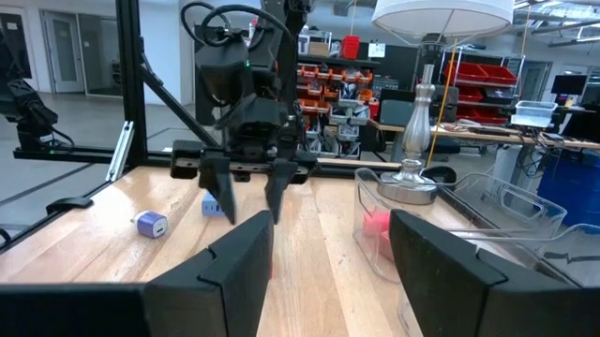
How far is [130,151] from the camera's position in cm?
70.2

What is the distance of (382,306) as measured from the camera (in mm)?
349

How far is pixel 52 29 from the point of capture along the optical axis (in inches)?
181.28

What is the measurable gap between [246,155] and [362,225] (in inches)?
8.80

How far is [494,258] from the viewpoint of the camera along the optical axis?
0.223ft

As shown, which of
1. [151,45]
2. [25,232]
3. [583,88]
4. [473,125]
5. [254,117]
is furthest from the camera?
[151,45]

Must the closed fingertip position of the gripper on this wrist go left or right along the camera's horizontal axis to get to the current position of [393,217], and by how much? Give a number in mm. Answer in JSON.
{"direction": "right", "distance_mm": 20}

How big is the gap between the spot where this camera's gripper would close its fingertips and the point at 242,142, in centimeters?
28.0

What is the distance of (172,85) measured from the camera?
4782mm

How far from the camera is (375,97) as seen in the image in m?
2.443

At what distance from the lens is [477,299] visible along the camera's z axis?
0.198ft

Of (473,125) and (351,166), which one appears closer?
(351,166)

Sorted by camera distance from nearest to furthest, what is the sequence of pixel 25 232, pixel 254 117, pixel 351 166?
pixel 254 117, pixel 25 232, pixel 351 166

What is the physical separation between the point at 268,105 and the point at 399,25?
14.81 inches

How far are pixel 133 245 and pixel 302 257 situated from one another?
0.235 m

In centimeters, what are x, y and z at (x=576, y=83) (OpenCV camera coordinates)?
(314.2, -98.8, 343.1)

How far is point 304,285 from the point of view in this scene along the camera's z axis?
1.220ft

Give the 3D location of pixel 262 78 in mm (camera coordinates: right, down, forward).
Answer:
(-55, -128, 421)

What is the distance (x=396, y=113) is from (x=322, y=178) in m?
1.678

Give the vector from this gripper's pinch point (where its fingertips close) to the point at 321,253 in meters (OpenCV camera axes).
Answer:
(0.018, 0.103, 0.333)

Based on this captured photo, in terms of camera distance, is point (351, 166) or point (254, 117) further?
point (351, 166)

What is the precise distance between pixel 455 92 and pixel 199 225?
318.5 centimetres

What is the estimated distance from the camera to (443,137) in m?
2.227

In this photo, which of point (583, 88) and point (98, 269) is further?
point (583, 88)

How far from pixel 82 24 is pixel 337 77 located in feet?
15.526

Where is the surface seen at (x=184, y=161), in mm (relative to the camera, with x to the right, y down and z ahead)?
(-135, -10, 347)

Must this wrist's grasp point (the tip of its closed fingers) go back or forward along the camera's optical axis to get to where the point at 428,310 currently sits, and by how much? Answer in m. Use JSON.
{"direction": "back", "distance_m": 0.030}
